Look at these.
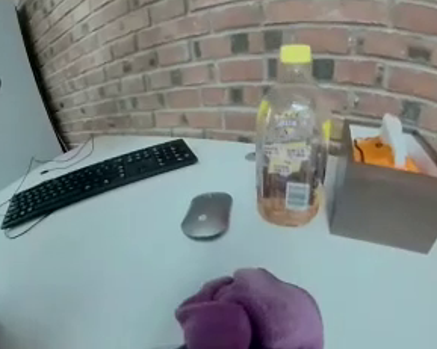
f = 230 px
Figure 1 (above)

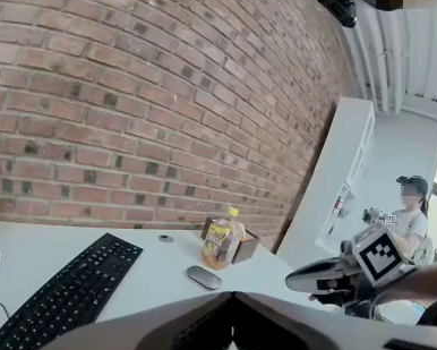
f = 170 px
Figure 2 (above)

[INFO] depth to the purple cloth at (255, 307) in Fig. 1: 90 millimetres
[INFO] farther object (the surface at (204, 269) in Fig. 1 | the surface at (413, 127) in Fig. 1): the surface at (413, 127) in Fig. 1
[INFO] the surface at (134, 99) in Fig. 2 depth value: 504 millimetres
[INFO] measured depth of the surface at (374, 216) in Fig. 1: 222 millimetres
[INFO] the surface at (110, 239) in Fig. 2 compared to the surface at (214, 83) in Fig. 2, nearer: the surface at (110, 239) in Fig. 2
